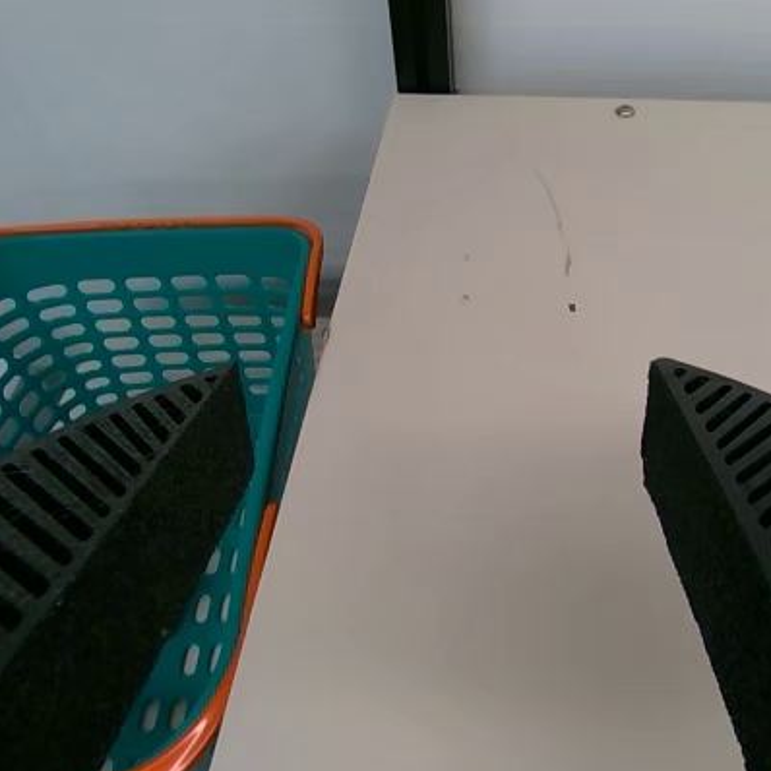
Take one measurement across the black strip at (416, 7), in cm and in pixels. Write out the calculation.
True size ~ 4.1 cm
Endpoints: (390, 9), (448, 5)
Size in the image = sqrt((448 - 390)**2 + (9 - 5)**2) = 58 px
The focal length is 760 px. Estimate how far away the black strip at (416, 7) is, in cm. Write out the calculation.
Depth = focal length * true size / size in the image = 760 * 4.1 / 58 = 53.7 cm
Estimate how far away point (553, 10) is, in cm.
55.0
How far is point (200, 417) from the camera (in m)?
0.116
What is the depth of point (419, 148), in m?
0.515
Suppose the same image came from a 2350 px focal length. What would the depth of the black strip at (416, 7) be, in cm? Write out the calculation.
Depth = focal length * true size / size in the image = 2350 * 4.1 / 58 = 166.1 cm
